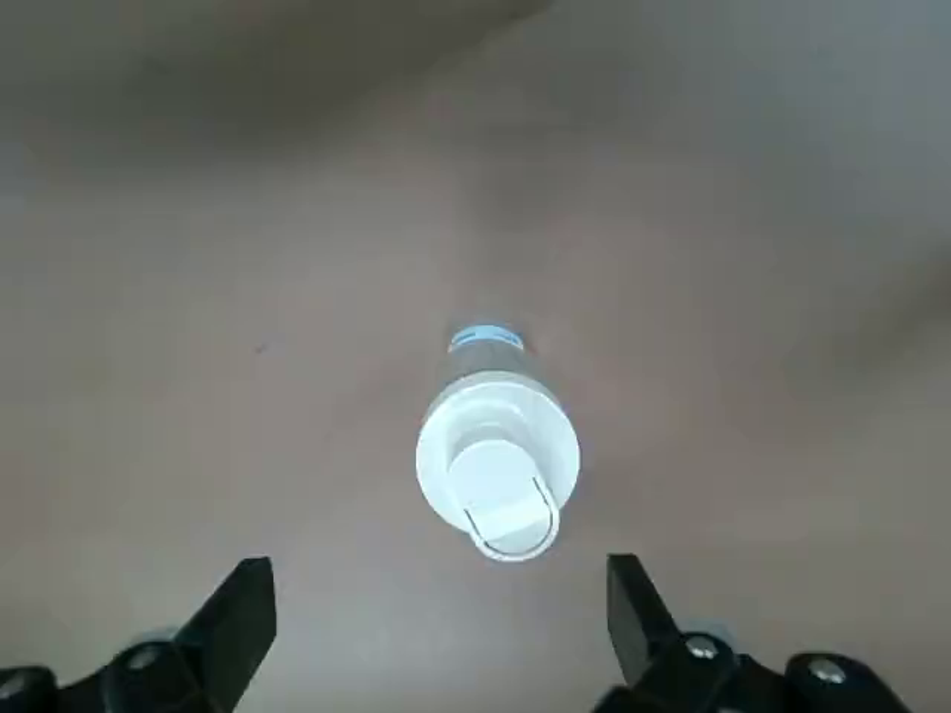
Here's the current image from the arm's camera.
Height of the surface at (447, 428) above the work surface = 228 millimetres
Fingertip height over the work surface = 278 millimetres
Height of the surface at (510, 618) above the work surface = 0 millimetres
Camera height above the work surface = 421 millimetres
